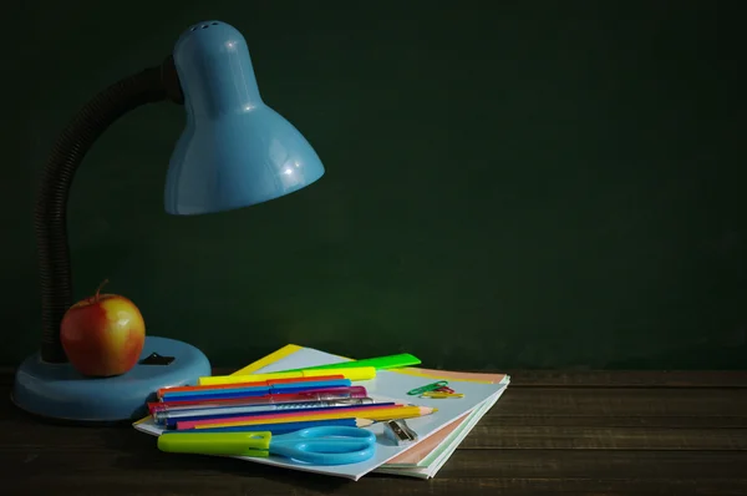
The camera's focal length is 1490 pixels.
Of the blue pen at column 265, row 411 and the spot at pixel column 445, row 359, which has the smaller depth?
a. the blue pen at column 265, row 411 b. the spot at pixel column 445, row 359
a
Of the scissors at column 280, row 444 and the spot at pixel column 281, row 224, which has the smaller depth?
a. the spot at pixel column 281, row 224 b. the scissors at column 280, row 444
b
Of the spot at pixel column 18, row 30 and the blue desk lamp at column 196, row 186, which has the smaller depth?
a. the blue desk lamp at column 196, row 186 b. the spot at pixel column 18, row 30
a
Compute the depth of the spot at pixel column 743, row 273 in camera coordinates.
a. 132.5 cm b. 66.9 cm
a
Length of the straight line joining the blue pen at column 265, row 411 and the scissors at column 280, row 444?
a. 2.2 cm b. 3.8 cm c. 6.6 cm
c
